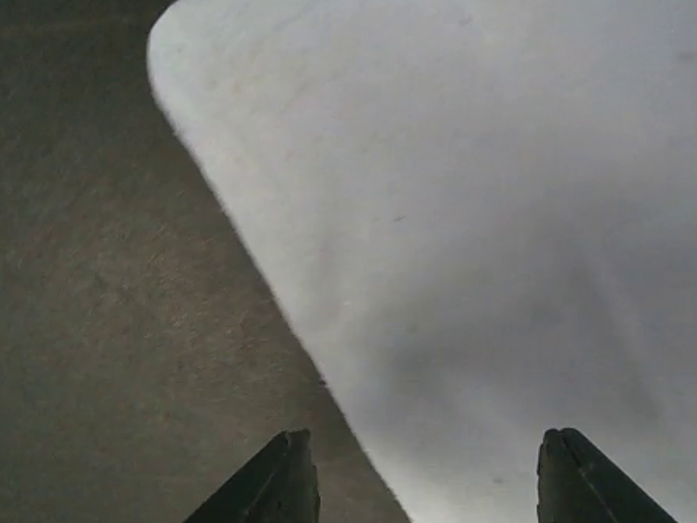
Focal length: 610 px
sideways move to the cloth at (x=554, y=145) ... Right: 22 mm.
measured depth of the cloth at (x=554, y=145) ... 109 mm.
